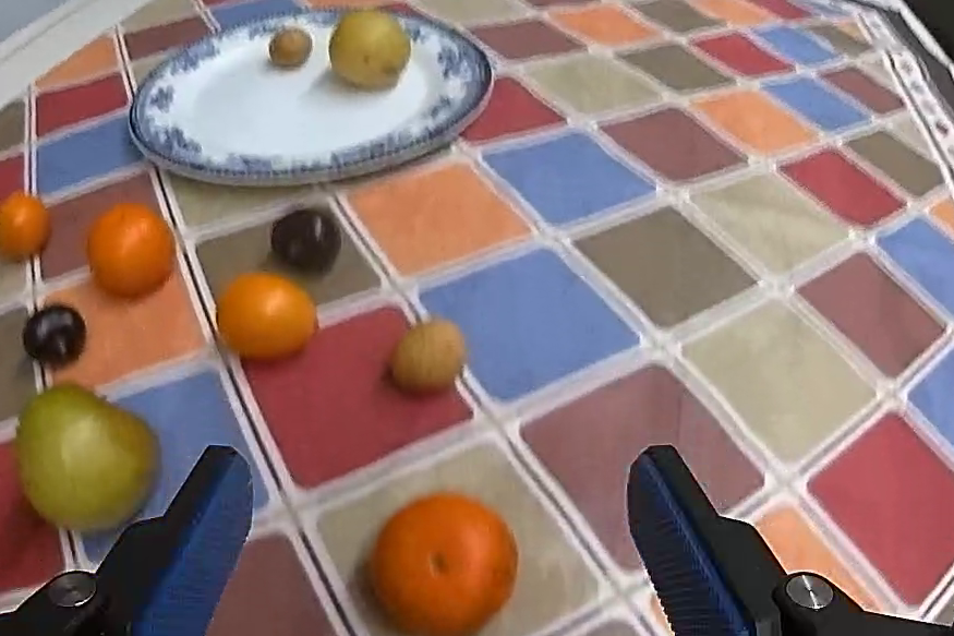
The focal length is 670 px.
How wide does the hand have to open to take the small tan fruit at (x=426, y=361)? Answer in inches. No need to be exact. 1 inch
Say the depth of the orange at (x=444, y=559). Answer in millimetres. 163 millimetres
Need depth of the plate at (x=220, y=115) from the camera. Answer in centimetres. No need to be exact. 38 centimetres
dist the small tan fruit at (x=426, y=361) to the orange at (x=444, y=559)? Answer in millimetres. 79 millimetres
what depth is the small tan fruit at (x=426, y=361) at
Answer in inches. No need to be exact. 9 inches
